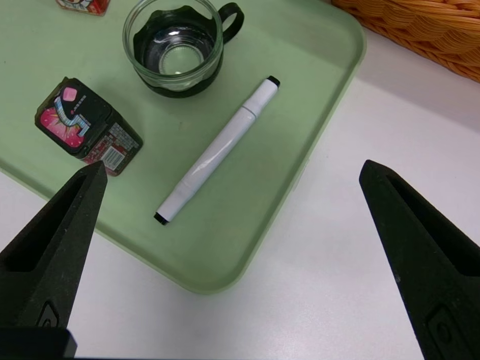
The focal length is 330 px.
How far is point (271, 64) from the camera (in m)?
0.293
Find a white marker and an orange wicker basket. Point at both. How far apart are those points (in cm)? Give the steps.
White marker: pixel (247, 113), depth ≈ 27.1 cm
Orange wicker basket: pixel (467, 33), depth ≈ 21.8 cm
Offset across the image ≈ 14.6 cm
Depth offset = 27.1 - 21.8 = 5.3 cm
Straight-line distance = sqrt(offset across the image^2 + depth offset^2) = sqrt(14.6^2 + 5.3^2) = 15.5 cm
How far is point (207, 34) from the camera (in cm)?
27.7
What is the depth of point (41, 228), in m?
0.085
